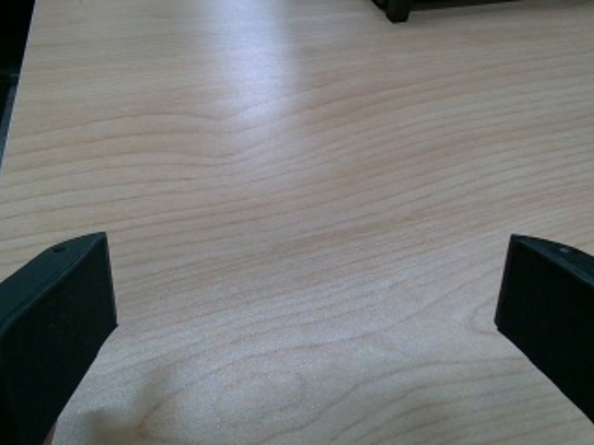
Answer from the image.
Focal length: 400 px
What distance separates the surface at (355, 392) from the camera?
111 millimetres.

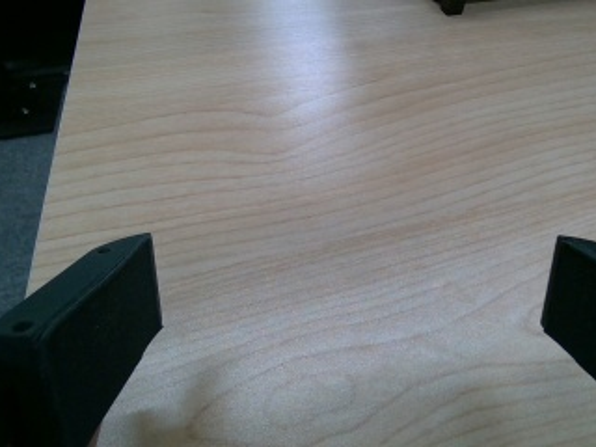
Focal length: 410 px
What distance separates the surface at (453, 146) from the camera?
165 millimetres.

